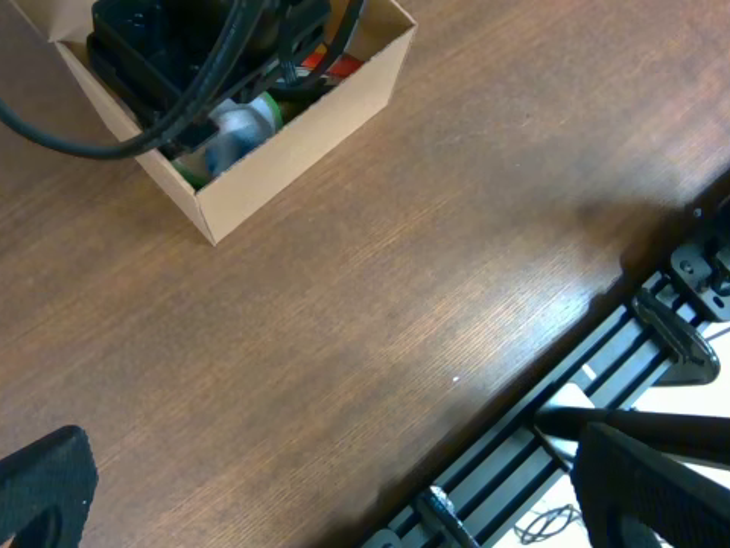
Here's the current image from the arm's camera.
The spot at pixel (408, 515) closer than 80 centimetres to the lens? yep
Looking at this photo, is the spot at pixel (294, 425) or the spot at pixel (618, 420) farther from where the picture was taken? spot at pixel (294, 425)
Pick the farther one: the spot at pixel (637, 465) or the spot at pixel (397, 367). spot at pixel (397, 367)
